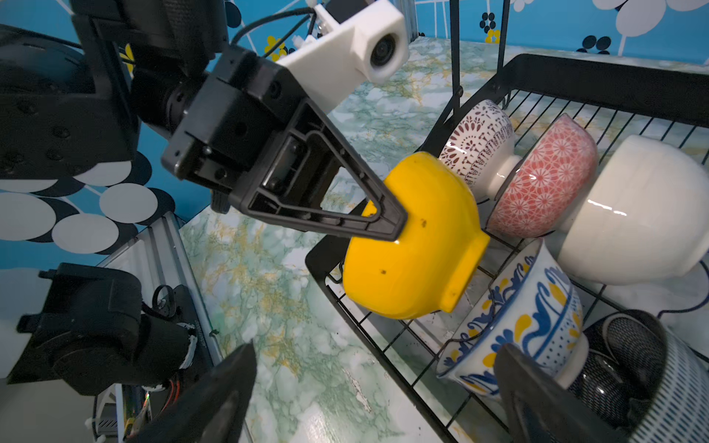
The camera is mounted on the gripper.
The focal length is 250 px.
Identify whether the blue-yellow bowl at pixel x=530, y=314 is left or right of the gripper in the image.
right

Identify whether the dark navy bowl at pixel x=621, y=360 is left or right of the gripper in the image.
right

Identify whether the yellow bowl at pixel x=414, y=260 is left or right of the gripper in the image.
right

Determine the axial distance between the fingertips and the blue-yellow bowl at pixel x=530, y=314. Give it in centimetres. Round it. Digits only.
4

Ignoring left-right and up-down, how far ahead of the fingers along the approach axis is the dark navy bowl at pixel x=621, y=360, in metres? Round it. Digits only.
0.05

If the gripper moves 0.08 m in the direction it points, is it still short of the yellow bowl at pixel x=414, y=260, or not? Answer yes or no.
No.

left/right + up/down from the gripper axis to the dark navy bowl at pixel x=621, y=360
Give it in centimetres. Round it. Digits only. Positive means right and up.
18, -8

